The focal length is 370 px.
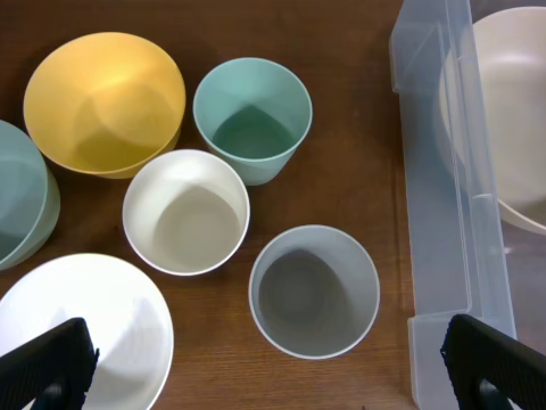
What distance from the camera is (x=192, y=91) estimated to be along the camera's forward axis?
338 millimetres

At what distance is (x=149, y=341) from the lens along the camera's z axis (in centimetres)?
27.2

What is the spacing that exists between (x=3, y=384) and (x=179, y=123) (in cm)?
23.7

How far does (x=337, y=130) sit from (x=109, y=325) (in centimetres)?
24.8

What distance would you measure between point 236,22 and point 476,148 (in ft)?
0.88

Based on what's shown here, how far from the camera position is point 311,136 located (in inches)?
13.12

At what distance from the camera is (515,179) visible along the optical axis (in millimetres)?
312

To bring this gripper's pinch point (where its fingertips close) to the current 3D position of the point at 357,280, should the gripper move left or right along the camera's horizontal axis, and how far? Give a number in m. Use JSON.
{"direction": "right", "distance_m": 0.057}

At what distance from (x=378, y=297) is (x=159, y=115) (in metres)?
0.24

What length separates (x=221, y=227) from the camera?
30.2 centimetres

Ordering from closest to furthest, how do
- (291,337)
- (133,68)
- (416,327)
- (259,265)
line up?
(259,265) → (291,337) → (416,327) → (133,68)

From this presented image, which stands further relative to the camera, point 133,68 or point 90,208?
point 133,68

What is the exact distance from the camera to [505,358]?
7.2 centimetres

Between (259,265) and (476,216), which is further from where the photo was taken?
(259,265)

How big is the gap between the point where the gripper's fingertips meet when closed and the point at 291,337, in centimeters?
18.2

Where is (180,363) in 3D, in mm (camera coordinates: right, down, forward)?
(-70, 119, 275)

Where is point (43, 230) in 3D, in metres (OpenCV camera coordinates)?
(-0.167, 0.019, 0.266)

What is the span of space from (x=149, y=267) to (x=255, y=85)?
163 mm

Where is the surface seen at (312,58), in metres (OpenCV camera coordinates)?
(0.038, -0.141, 0.356)

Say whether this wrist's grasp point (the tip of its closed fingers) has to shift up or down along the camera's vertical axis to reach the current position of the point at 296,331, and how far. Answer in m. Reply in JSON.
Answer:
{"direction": "down", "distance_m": 0.064}

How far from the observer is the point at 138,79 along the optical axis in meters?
0.33

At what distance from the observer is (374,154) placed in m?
0.33

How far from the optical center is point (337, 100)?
345mm

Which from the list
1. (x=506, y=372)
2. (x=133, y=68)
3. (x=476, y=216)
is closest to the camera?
(x=506, y=372)

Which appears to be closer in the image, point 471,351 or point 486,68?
point 471,351

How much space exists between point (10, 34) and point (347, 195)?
1.132 feet

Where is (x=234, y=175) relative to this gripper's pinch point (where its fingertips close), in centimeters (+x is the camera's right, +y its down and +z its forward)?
(-2.3, -5.2, 13.7)
